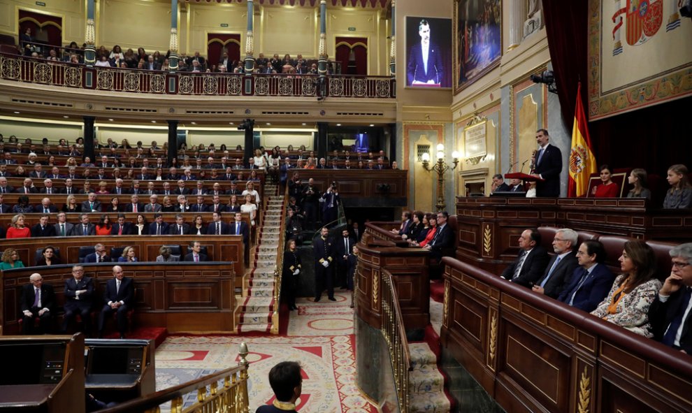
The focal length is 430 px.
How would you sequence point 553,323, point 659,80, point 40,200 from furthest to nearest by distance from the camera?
1. point 40,200
2. point 659,80
3. point 553,323

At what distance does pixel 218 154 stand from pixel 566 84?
1120 centimetres

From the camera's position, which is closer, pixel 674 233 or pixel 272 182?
pixel 674 233

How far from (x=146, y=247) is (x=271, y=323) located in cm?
256

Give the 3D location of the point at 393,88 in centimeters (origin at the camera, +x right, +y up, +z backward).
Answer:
(155, 382, -1402)

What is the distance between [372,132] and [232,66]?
18.8 feet

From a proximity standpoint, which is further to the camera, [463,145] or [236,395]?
[463,145]

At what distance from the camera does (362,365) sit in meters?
4.81

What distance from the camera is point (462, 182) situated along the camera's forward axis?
12.0m

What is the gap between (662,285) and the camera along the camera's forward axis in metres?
2.14

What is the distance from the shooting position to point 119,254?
7152 mm

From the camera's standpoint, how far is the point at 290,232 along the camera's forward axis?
32.5ft

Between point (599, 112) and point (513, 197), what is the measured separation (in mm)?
2427

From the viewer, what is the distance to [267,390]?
4773 mm

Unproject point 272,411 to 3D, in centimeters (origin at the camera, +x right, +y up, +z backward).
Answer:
(-32, -91, -192)

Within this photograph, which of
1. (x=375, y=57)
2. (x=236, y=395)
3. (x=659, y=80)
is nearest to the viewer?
(x=236, y=395)

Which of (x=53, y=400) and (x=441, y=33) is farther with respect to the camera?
(x=441, y=33)

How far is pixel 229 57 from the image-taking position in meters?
17.6

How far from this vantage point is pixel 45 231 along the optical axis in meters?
7.33

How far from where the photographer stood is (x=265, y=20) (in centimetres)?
1752

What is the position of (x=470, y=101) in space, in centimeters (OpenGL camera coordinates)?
(328, 275, -1138)

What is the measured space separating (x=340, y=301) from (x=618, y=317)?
7043 mm

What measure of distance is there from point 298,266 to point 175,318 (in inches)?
99.6
